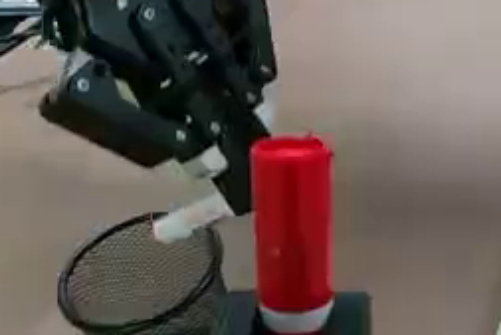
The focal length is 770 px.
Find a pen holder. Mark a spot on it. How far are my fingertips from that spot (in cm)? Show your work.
Where the fingertips would meet: pixel (303, 325), depth ~ 15.6 cm
Pen holder: pixel (141, 300), depth ~ 39.8 cm
Ahead = object depth - fingertip depth = 39.8 - 15.6 = 24.2 cm
Right of the fingertips ~ -9.7 cm
Down from the fingertips ~ 7.2 cm
Straight-line distance = sqrt(ahead**2 + right**2 + down**2) = sqrt(24.2**2 + (-9.7)**2 + 7.2**2) = 27.0 cm
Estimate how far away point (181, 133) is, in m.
0.337
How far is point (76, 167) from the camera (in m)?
0.689
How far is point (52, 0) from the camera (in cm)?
32.5
